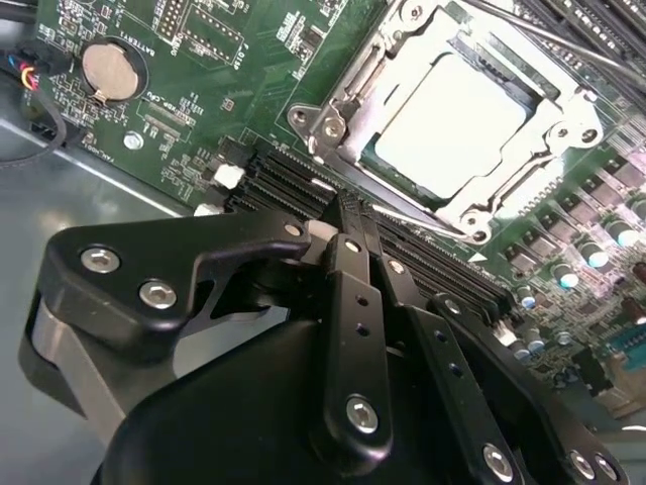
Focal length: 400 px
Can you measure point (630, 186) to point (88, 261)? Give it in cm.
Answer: The distance is about 18.1 centimetres.
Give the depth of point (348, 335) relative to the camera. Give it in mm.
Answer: It's about 78 millimetres away.
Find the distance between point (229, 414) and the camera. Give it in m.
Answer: Roughly 0.060 metres.
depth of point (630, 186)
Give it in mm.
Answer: It's roughly 152 millimetres from the lens.
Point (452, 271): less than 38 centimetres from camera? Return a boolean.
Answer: True
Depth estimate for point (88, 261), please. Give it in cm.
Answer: Somewhere near 6.9 centimetres.
